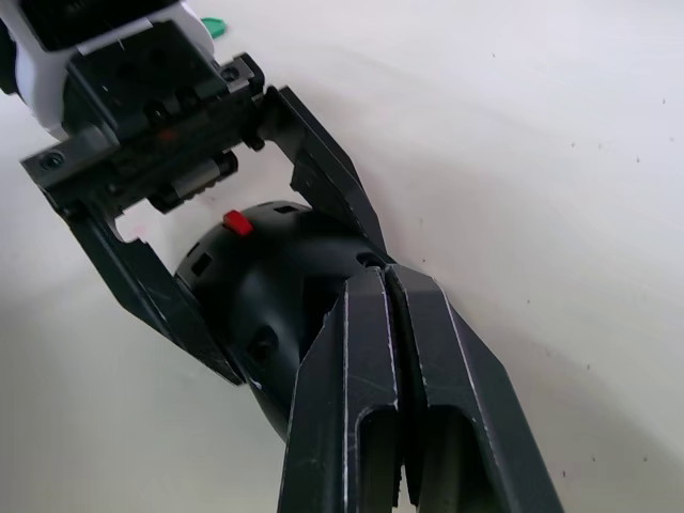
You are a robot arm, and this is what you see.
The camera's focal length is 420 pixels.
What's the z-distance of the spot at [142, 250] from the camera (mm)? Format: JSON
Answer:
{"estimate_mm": 120}
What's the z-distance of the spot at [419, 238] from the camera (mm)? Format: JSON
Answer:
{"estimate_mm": 161}
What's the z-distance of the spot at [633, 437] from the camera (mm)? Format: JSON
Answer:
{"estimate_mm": 106}
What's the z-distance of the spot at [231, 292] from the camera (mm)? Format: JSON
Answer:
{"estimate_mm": 126}
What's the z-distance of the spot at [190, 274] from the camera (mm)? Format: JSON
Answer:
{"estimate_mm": 140}
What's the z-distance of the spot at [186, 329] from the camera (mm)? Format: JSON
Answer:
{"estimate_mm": 116}
